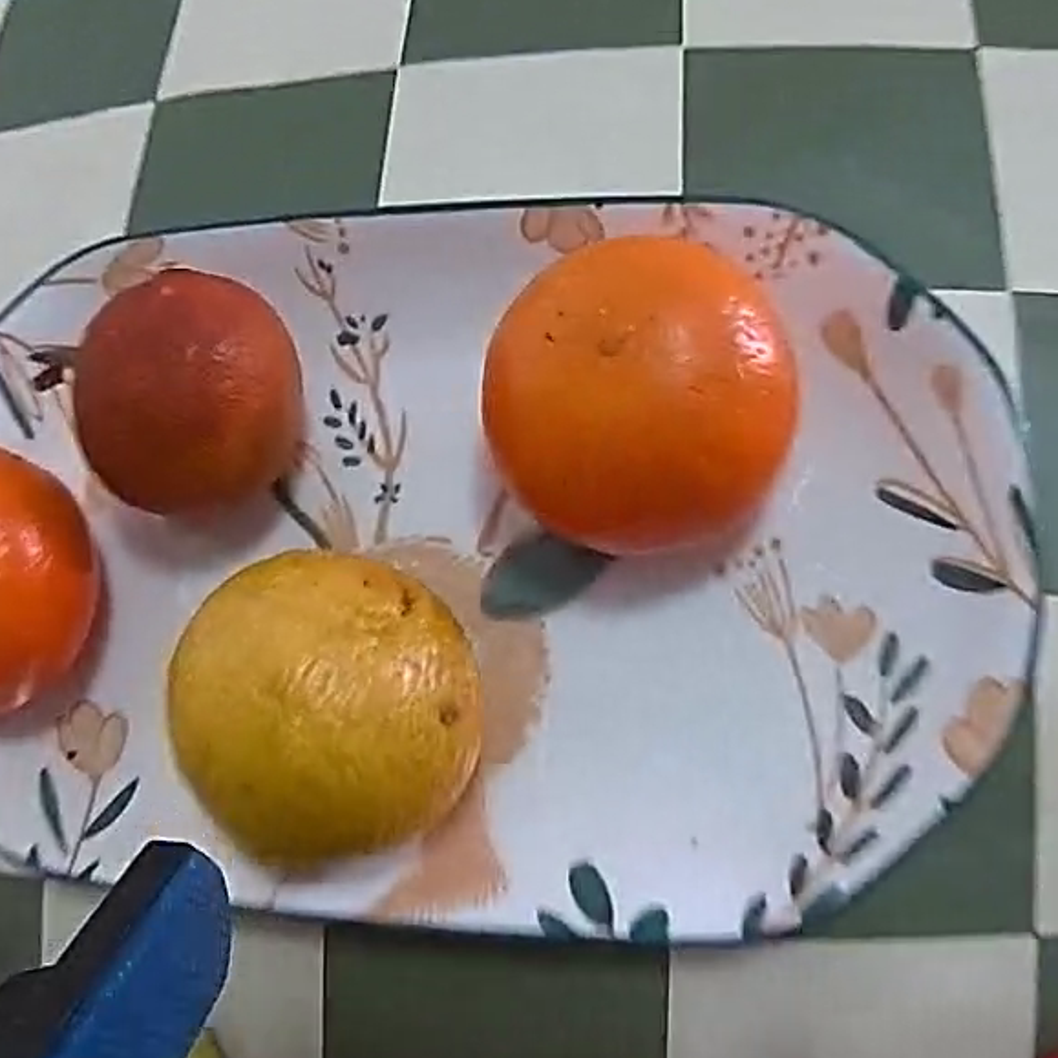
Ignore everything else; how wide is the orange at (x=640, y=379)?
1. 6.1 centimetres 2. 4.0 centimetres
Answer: 1. 6.1 centimetres
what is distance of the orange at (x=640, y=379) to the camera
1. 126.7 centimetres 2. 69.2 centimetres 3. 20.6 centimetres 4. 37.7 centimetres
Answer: 3. 20.6 centimetres
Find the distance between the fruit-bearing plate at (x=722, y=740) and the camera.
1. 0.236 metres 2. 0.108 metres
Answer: 1. 0.236 metres
